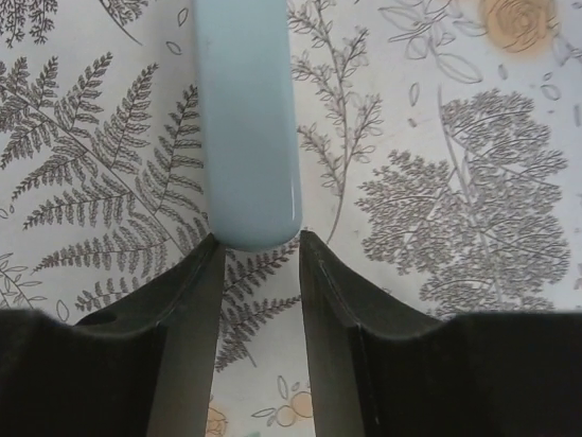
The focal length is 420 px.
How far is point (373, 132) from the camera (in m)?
0.17
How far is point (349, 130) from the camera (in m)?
0.17
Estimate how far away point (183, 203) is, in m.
0.17
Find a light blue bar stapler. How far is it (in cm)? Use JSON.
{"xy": [247, 108], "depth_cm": 12.1}
